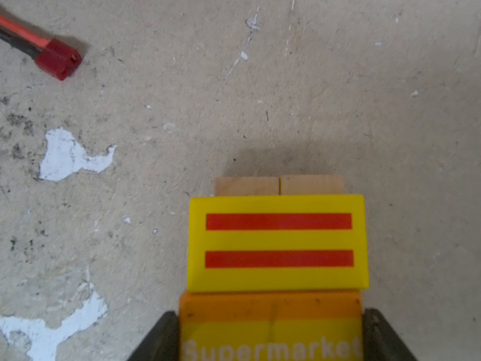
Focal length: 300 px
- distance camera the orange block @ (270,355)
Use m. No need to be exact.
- Roughly 0.09 m.
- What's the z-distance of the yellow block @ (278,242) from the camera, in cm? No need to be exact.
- Depth: 10 cm.
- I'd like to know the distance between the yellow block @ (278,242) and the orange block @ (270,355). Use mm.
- Around 31 mm.
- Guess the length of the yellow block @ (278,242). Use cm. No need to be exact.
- I'd guess 6 cm.
